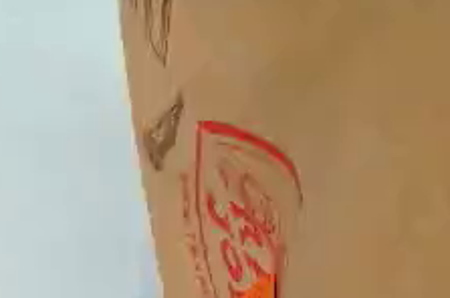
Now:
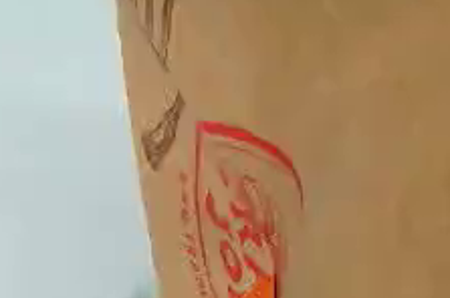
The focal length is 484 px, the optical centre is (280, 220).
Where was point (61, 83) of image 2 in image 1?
[69, 59]
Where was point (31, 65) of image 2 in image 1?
[35, 35]
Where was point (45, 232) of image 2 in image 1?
[41, 228]
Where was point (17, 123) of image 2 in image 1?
[15, 102]
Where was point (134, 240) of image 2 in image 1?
[140, 244]
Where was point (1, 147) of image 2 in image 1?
out of view
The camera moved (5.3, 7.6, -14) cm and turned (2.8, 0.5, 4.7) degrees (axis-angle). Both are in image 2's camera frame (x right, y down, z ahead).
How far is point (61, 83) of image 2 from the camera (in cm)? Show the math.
Match in image 1: (69, 59)
Lens distortion: small
Without the rotation = (69, 59) rotated by (-2.8, -0.5, -4.7) degrees = (56, 102)
Shift in y = 102 - 83 = 19 px
Pixels from centre = 102 - 220 = -118 px
Depth = (focal length * move down - pixels from centre * move ahead) / shift = (484 * 7.6 - (-118) * (-14)) / 19 = (3678.4 - 1652) / 19 = 2026.4 / 19 = 106.7 cm
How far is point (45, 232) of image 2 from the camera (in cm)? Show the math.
Match in image 1: (41, 228)
Lens distortion: small
Without the rotation = (41, 228) rotated by (-2.8, -0.5, -4.7) degrees = (37, 272)
Shift in y = 272 - 232 = 40 px
Pixels from centre = 272 - 220 = 52 px
Depth = (focal length * move down - pixels from centre * move ahead) / shift = (484 * 7.6 - 52 * (-14)) / 40 = (3678.4 - (-728)) / 40 = 4406.4 / 40 = 110.2 cm
